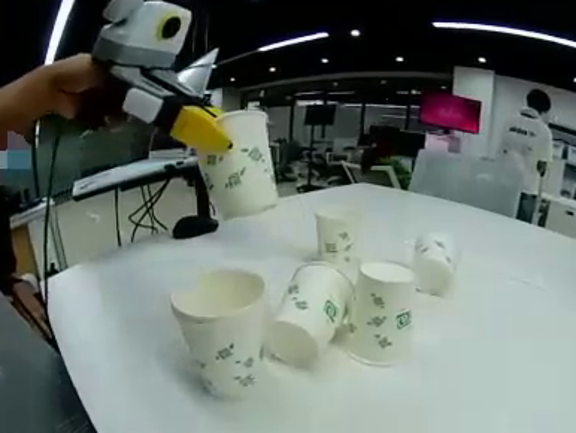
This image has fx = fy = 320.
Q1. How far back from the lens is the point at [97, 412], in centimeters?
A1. 18.4 centimeters

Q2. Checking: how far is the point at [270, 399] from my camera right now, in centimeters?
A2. 20.3 centimeters

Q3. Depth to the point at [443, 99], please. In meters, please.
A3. 3.294 meters

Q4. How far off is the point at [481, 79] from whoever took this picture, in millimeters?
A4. 3854 millimeters

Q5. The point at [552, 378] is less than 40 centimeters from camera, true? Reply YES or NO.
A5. YES

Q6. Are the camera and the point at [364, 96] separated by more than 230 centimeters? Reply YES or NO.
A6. YES

